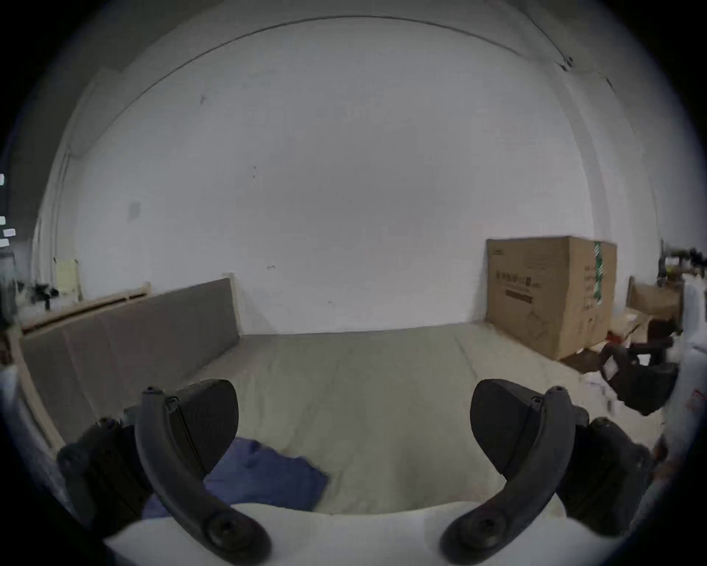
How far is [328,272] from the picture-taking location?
1.110m

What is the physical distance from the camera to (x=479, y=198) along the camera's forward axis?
1.018 metres

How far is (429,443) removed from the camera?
1.205 ft

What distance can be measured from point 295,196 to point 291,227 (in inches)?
6.92

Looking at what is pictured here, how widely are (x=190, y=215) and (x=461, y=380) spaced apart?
1.707 metres

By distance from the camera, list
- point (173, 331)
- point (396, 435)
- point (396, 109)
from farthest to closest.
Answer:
1. point (396, 109)
2. point (173, 331)
3. point (396, 435)

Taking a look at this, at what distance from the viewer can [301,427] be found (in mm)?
446

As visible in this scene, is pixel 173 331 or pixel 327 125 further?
pixel 327 125

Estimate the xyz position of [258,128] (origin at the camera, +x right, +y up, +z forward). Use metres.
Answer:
(-0.593, 0.972, 0.981)

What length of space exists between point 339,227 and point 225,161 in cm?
88.2

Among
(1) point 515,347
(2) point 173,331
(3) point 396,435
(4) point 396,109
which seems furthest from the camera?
(4) point 396,109

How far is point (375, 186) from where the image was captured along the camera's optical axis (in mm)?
1035

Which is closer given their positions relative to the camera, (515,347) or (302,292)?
(515,347)

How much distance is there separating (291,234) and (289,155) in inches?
18.44

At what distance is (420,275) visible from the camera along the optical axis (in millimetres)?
1100

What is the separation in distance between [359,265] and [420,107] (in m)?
1.057

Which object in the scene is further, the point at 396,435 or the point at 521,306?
the point at 521,306

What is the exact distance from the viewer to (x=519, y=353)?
0.670 metres

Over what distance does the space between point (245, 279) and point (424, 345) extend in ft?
3.372

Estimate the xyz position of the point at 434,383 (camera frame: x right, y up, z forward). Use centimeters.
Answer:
(26.1, -32.4, 59.9)

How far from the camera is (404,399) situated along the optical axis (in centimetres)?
53.9

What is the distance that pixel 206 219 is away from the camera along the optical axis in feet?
3.526

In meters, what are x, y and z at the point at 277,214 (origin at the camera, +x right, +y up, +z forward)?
(-0.420, 0.385, 1.069)
